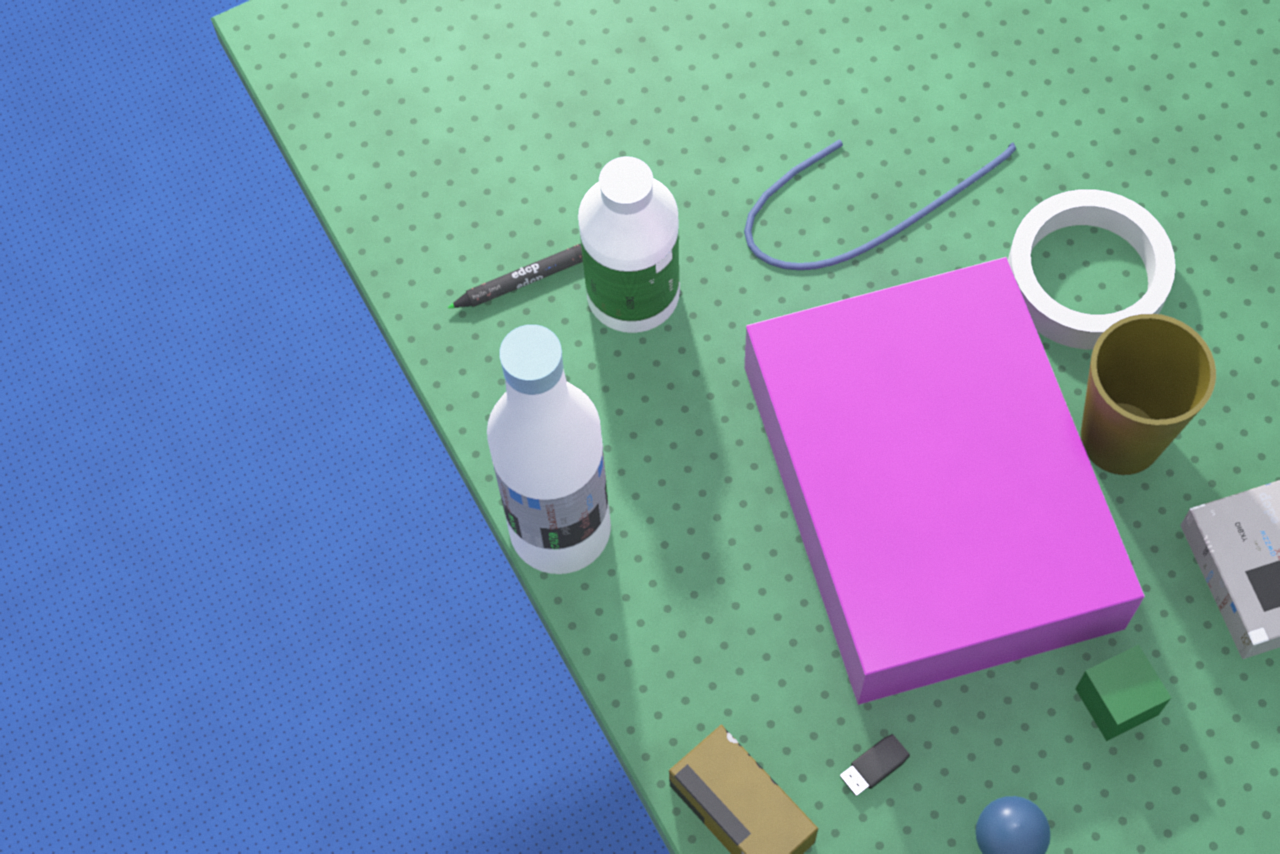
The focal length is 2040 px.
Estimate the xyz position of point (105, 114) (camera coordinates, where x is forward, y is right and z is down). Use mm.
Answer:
(2238, -585, -342)

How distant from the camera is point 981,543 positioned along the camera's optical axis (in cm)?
113.2

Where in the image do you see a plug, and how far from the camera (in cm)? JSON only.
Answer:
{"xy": [875, 764], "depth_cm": 113.4}

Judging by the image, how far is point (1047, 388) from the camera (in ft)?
3.837

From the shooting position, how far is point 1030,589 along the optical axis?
112.0 cm

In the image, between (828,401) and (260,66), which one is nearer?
(828,401)

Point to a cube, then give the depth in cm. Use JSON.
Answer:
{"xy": [1122, 692], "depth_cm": 111.9}

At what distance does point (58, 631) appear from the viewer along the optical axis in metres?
1.994

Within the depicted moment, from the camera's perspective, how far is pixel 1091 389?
1.143 meters

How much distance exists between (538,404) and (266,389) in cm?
113.1

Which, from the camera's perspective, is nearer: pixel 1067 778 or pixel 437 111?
pixel 1067 778

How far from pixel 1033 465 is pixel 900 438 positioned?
7.6 cm

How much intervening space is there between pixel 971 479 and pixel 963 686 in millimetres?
118

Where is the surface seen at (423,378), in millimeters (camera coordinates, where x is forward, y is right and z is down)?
(1247, -132, -30)

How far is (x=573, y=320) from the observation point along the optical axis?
4.135 ft

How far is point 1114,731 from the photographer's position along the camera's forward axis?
1.127 m

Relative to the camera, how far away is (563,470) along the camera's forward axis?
1063 millimetres

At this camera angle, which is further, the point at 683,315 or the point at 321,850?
the point at 321,850

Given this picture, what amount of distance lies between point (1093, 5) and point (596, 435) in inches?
19.99
